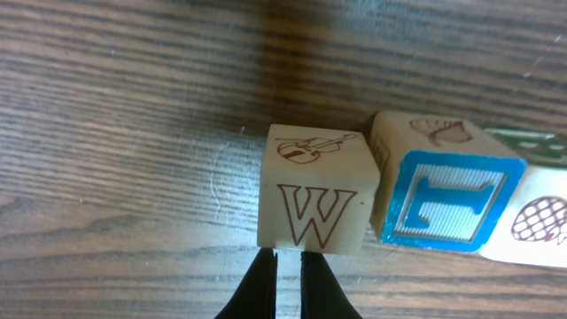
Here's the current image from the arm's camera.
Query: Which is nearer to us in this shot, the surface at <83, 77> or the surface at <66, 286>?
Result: surface at <83, 77>
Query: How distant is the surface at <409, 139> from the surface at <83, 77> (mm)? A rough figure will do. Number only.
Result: 103
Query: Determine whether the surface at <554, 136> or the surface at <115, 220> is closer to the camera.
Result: surface at <554, 136>
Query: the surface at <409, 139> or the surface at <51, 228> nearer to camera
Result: surface at <409, 139>
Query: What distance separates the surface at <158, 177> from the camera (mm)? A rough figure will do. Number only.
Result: 111
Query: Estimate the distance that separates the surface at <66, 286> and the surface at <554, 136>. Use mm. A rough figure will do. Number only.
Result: 215
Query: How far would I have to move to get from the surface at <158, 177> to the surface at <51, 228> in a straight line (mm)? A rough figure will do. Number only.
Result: 60
